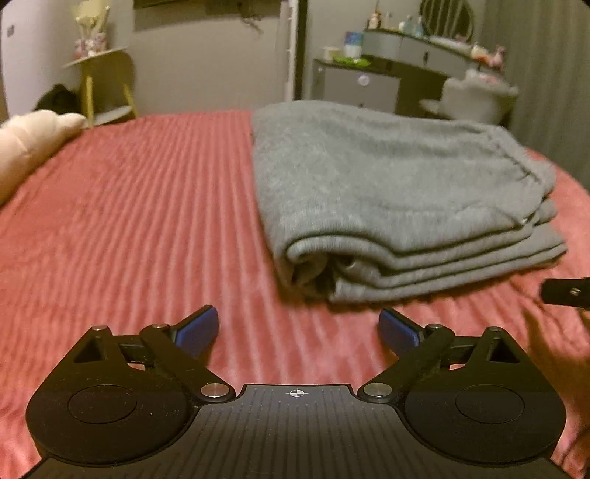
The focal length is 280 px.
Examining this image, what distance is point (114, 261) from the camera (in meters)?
0.19

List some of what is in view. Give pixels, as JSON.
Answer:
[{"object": "ribbed red bedspread", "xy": [147, 206]}]

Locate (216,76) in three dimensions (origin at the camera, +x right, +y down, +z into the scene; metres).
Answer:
(-0.624, -1.268, 1.694)

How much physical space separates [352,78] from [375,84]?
0.14 meters

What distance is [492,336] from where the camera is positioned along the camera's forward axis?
0.08m

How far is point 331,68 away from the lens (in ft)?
4.18

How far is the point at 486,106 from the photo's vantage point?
115.6 cm

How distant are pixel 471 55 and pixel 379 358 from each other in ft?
7.17

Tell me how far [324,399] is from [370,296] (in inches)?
4.11

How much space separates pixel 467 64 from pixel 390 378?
1.99 metres

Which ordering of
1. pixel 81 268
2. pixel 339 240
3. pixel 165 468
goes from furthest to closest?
pixel 81 268
pixel 339 240
pixel 165 468

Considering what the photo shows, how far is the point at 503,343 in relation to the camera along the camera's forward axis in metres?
0.07

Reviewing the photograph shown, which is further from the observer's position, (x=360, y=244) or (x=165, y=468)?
(x=360, y=244)

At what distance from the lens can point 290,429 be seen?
5.0 centimetres

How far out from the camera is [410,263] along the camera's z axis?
155mm

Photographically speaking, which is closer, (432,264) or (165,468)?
(165,468)

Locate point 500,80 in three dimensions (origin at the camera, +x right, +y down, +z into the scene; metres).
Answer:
(1.430, -1.205, 1.318)

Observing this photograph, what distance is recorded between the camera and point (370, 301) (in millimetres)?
160
